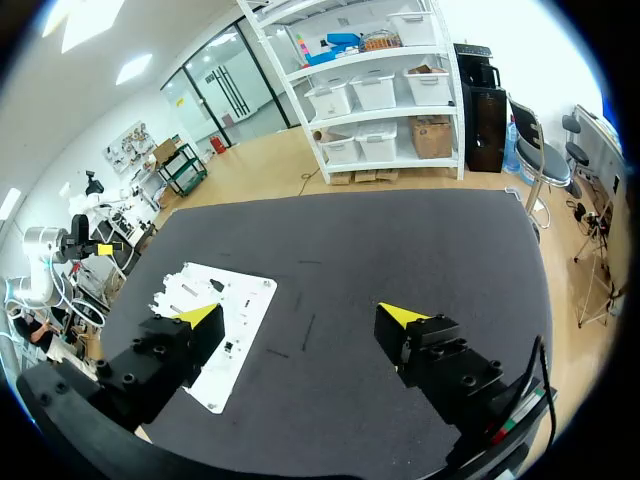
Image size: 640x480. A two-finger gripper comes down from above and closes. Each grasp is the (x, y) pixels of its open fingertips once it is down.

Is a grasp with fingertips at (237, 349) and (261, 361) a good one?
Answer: No

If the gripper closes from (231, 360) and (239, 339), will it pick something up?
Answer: Yes

